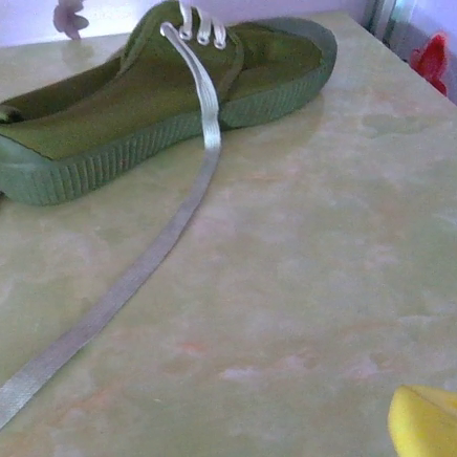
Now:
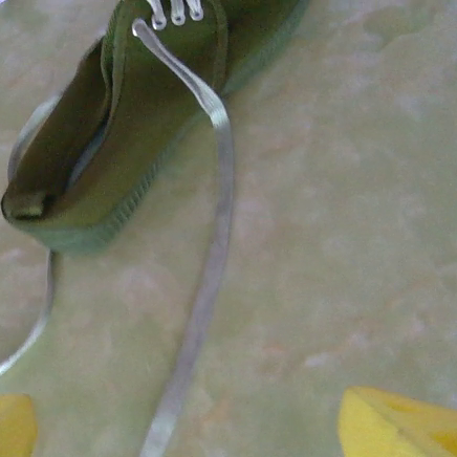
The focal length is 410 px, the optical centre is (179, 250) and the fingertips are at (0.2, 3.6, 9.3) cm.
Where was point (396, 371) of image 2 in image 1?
[334, 413]
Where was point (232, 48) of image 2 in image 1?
[241, 77]
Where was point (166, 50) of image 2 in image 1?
[182, 42]
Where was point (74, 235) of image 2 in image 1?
[27, 162]
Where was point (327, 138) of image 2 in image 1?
[309, 183]
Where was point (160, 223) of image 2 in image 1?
[119, 205]
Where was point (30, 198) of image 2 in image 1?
[2, 107]
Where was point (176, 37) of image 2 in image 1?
[196, 51]
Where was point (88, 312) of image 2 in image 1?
[2, 259]
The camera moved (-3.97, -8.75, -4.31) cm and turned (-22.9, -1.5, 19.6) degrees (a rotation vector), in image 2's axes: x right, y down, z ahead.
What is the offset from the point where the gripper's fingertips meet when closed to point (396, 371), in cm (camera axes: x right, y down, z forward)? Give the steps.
Match in image 1: (334, 413)
Lens distortion: small
With the camera's turn undone = (334, 413) rotated by (22.9, 1.5, -19.6) degrees = (355, 185)
Shift in y = 185 − 371 = -186 px
Pixels from centre = 185 − 250 = -65 px
Depth = (focal length × move down − pixels from centre × move ahead) / shift = (410 × (-8.75) − (-65) × (-4.31)) / (-186) = (-3587.5 − 280.15) / (-186) = -3867.65 / (-186) = 20.8 cm
Right of the camera ≈ 11.2 cm
Down from the camera ≈ 6.2 cm
Offset = (right, down, depth) − fingertips = (11.2, 6.2, 20.8) − (0.2, 3.6, 9.3) = (11.0, 2.6, 11.5) cm
If I closed now, would that point be between the fingertips? no
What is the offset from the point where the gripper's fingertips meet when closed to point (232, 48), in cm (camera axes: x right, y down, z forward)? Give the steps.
Match in image 1: (241, 77)
Lens distortion: small
With the camera's turn undone = (241, 77) rotated by (22.9, 1.5, -19.6) degrees = (158, -188)
Shift in y = -188 − 48 = -236 px
Pixels from centre = -188 − 250 = -438 px
Depth = (focal length × move down − pixels from centre × move ahead) / shift = (410 × (-8.75) − (-438) × (-4.31)) / (-236) = (-3587.5 − 1887.78) / (-236) = -5475.28 / (-236) = 23.2 cm
Right of the camera = (x − centre x) × depth / focal length = (232 − 179) × 23.2 / 410 = 3.0 cm
Down from the camera = (y − centre y) × depth / focal length = (48 − 250) × 23.2 / 410 = -11.4 cm
Offset = (right, down, depth) − fingertips = (3.0, -11.4, 23.2) − (0.2, 3.6, 9.3) = (2.8, -15.0, 13.9) cm
If I closed now, would that point be between the fingertips? no
